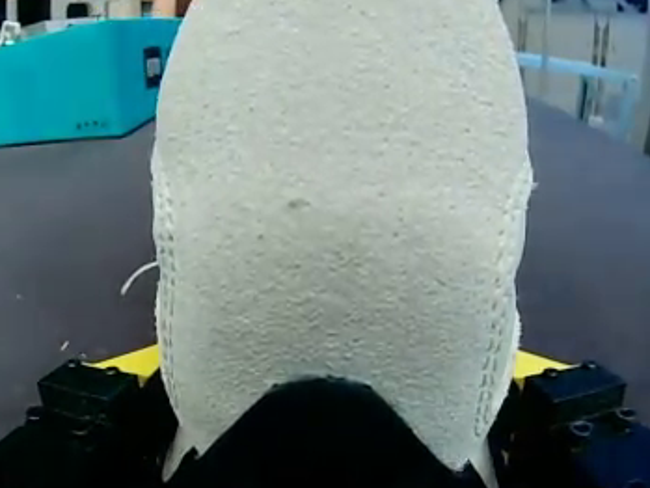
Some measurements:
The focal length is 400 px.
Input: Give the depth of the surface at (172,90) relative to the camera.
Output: approx. 2.3 inches
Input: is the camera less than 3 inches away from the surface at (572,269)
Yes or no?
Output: no
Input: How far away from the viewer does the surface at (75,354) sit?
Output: approx. 5.2 inches
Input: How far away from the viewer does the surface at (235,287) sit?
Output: approx. 2.4 inches
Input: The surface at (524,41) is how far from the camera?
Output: approx. 151.0 inches
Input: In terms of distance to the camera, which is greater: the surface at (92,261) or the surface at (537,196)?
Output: the surface at (537,196)
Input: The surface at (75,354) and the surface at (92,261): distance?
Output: approx. 2.9 inches
